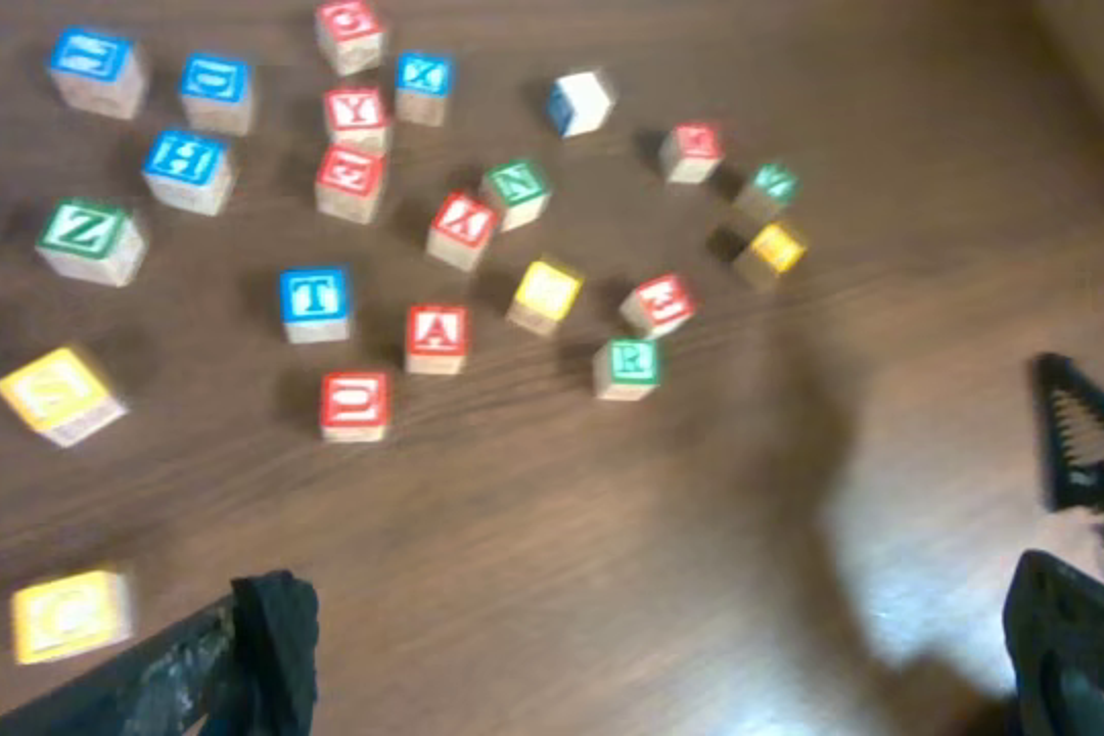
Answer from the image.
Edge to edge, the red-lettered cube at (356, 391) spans 0.032 m.
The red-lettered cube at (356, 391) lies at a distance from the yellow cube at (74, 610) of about 0.146 m.
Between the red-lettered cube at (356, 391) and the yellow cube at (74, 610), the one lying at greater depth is the red-lettered cube.
